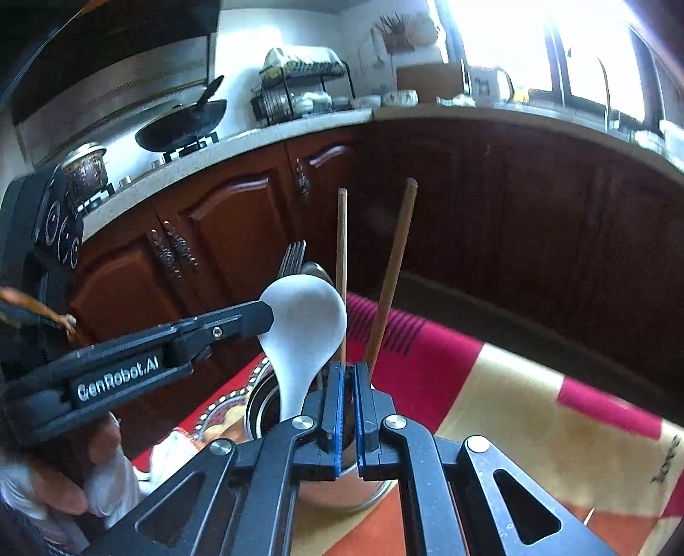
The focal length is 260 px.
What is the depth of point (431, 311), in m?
1.020
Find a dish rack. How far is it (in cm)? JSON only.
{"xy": [274, 95], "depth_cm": 91.9}
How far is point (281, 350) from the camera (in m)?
0.153
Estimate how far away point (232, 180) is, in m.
0.578
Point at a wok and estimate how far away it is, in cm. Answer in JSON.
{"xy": [179, 128], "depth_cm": 52.5}
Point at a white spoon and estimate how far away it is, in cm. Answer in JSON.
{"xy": [307, 331], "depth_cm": 15.4}
